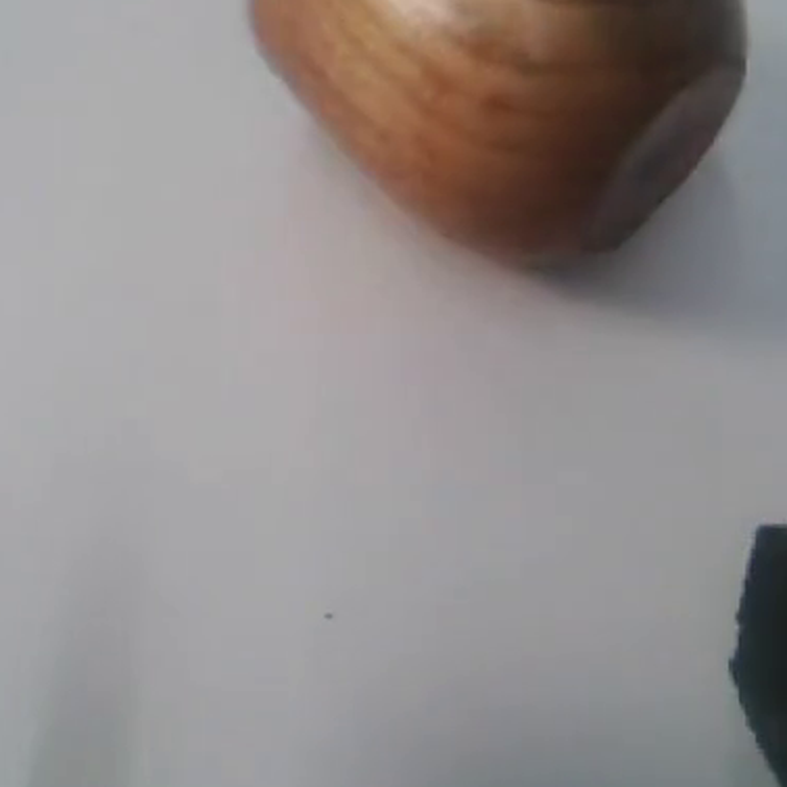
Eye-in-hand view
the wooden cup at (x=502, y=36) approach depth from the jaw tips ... 2.4 in
